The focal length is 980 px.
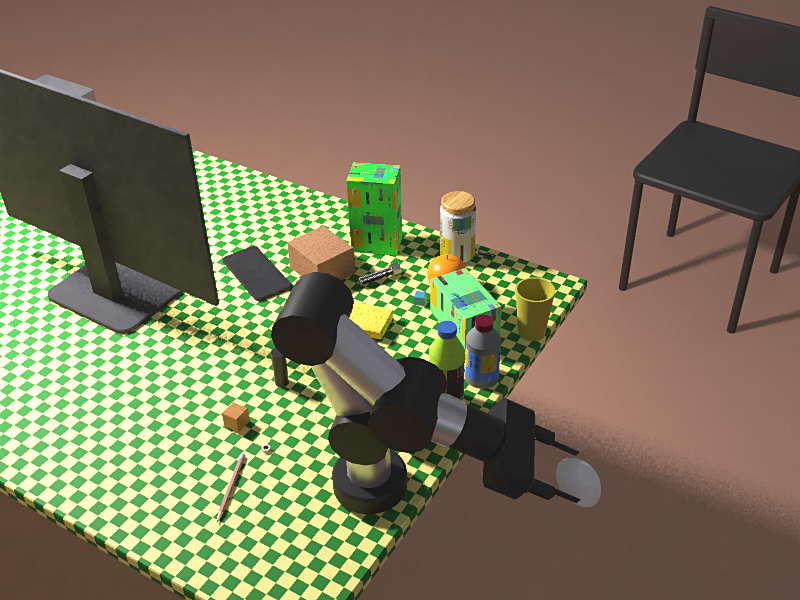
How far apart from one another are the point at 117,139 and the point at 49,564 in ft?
4.503

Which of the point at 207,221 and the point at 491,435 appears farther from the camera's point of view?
the point at 207,221

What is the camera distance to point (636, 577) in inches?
95.84

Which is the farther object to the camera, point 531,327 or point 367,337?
point 531,327

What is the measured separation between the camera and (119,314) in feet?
5.944

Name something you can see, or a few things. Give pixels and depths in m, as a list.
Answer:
- phone [256,273]: 1.902 m
- monitor [106,201]: 1.714 m

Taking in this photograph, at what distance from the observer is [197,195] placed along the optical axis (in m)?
1.561

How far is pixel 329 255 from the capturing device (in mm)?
1852

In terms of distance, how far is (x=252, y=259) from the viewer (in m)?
1.938

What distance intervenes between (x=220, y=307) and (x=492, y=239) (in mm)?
1861

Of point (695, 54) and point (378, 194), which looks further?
point (695, 54)

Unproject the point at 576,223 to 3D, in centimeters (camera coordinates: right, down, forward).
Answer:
(65.1, -28.2, 362.5)

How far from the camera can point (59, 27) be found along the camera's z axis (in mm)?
5100

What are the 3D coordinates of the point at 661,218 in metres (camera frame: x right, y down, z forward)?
(0.968, -0.302, 3.638)

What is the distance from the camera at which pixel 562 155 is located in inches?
157.51

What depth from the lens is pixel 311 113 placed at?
4.322m

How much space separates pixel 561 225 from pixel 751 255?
830mm

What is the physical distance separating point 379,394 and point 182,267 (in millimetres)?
580
